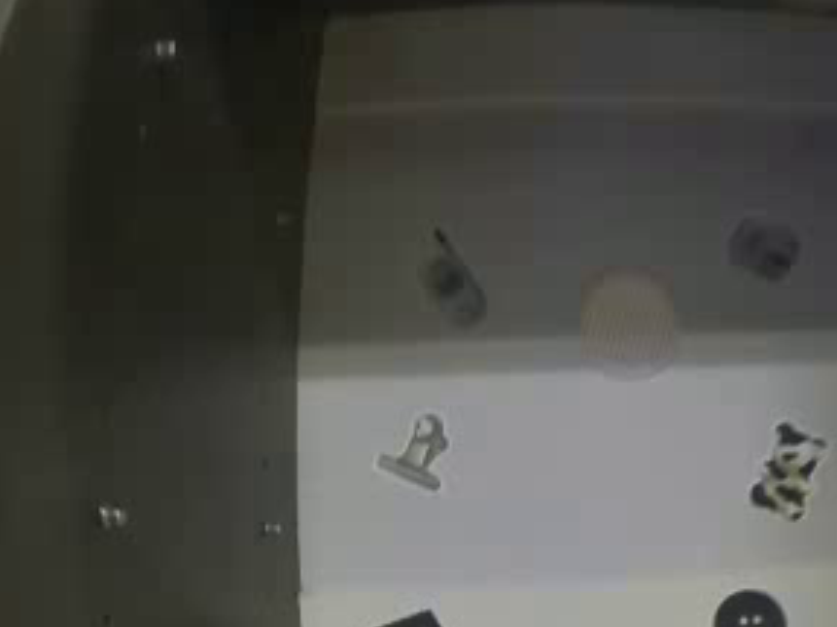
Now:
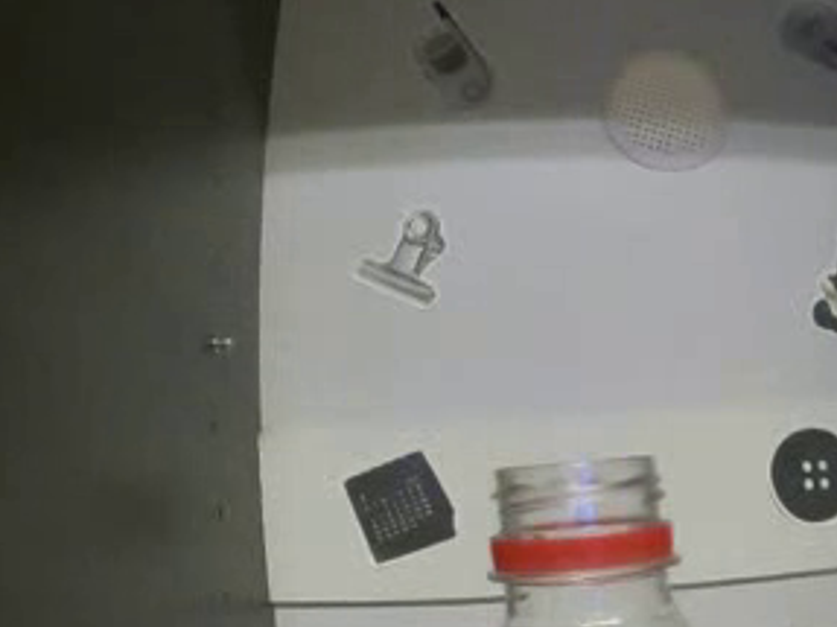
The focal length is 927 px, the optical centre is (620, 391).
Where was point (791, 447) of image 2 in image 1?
[730, 606]
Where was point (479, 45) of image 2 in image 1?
[473, 270]
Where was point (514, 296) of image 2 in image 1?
[502, 486]
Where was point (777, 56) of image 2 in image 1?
[725, 270]
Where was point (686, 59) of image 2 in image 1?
[647, 280]
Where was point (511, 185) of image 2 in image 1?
[499, 392]
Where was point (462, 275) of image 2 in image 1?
[462, 468]
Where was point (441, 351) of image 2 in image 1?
[446, 530]
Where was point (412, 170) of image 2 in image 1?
[419, 379]
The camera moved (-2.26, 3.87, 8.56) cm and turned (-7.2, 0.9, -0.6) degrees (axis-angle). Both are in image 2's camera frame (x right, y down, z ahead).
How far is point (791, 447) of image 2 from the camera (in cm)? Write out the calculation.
In image 1: (730, 606)
Lens distortion: too large to triangulate
Depth by eye ≈ 37.6 cm
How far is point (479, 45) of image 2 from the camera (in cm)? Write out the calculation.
In image 1: (473, 270)
Lens distortion: too large to triangulate
Depth by eye ≈ 37.7 cm
